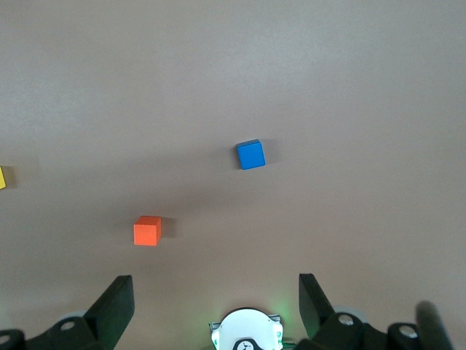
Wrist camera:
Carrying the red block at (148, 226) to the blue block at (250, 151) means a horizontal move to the right in the frame.
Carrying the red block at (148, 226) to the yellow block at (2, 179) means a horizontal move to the left in the frame.
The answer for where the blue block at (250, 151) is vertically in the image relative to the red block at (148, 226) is up.
